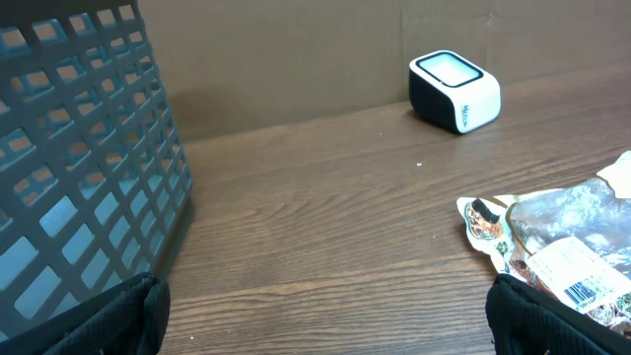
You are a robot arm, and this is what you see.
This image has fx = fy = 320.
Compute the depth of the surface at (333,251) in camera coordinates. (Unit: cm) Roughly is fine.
32 cm.
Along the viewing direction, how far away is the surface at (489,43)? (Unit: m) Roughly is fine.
0.55 m.
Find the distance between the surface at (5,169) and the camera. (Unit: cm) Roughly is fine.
16 cm.
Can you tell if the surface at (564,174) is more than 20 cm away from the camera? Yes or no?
Yes.
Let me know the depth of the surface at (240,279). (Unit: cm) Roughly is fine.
31 cm.
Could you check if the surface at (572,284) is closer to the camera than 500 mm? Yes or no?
Yes.
